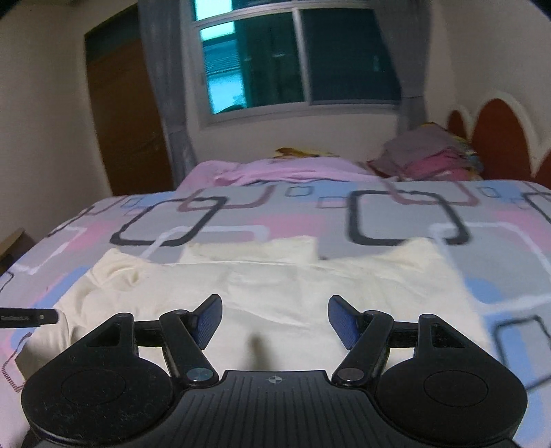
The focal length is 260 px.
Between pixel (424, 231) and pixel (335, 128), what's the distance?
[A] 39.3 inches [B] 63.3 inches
B
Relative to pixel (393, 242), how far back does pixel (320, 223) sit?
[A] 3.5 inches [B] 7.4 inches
A
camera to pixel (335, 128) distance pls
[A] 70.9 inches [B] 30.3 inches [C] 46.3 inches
A
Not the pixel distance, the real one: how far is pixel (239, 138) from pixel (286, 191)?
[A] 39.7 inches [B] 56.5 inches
B
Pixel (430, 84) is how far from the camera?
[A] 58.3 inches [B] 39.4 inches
A
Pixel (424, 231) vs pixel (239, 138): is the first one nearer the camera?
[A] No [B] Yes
B
